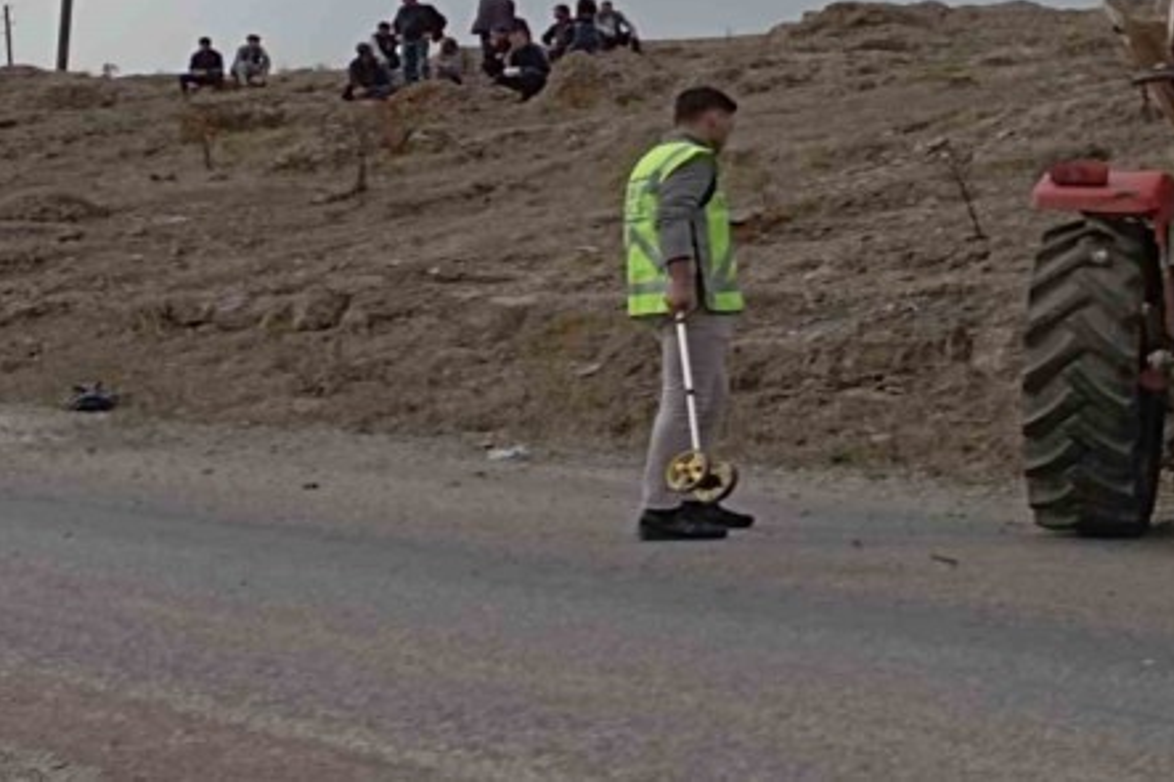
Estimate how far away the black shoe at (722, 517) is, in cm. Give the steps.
Edges: (681, 504), (753, 524)
Real size across the line of sight ≈ 30.2 cm
Size in pixels = √((753 - 681)² + (524 - 504)²) = 75 px
Focal length ≈ 2980 px
Depth = focal length · real size / size in pixels = 2980 · 30.2 / 75 = 1199.9 cm
